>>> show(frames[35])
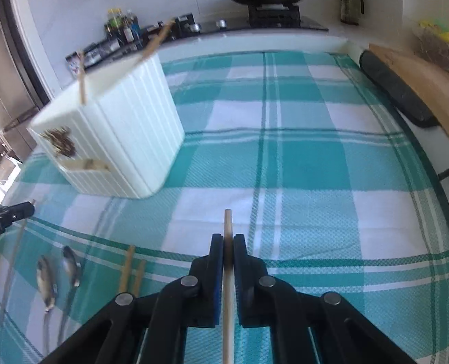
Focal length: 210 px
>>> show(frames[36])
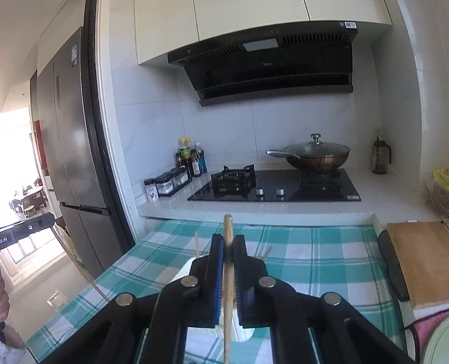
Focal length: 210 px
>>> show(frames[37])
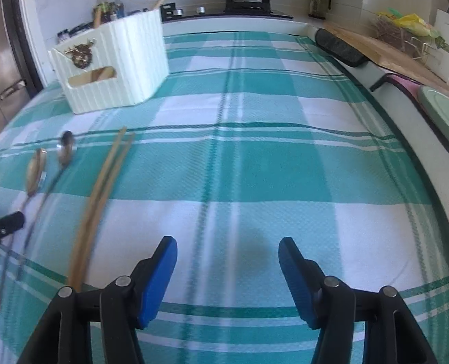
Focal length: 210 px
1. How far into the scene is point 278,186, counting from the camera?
16.3 centimeters
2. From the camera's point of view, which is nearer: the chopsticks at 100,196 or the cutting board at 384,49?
The chopsticks
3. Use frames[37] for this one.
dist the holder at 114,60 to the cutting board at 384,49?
46.5 centimeters
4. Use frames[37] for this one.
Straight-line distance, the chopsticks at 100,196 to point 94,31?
20.5 centimeters
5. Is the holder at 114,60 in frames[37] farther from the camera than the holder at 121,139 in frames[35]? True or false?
True
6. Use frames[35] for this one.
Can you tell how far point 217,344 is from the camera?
12.2 centimeters
